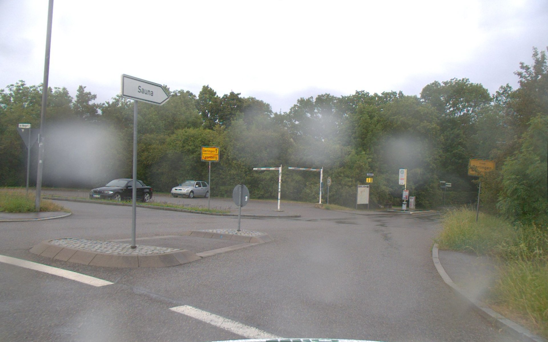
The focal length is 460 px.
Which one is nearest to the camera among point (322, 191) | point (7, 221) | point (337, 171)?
point (7, 221)

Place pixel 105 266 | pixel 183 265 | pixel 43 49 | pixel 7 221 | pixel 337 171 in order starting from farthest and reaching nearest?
pixel 337 171 > pixel 43 49 > pixel 7 221 > pixel 183 265 > pixel 105 266

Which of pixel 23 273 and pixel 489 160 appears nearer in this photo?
pixel 23 273

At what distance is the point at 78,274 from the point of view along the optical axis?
20.3 ft

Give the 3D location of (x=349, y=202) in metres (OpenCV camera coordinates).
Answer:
(6.02, 2.79, 39.11)

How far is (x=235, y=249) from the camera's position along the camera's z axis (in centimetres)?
908

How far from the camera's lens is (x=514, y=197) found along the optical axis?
13.1 metres

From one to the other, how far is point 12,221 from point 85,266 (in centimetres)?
655

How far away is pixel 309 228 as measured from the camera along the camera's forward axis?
16103 mm

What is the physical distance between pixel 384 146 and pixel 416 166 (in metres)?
9.59

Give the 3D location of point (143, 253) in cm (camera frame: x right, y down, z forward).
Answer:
(-209, 127, 716)

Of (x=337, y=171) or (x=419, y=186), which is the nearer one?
(x=337, y=171)

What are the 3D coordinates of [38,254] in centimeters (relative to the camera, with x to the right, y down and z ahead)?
(-376, 128, 721)

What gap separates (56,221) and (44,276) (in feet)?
23.4

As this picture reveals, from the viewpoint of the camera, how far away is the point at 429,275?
787 centimetres

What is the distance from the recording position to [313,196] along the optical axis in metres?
39.4

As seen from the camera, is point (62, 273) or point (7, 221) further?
point (7, 221)

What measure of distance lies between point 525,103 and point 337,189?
73.5ft

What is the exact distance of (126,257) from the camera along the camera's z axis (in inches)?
276

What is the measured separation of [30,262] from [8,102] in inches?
2239

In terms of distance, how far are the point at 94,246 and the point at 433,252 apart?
25.4 feet

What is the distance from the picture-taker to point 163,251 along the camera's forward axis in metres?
7.33

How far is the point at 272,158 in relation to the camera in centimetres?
4208
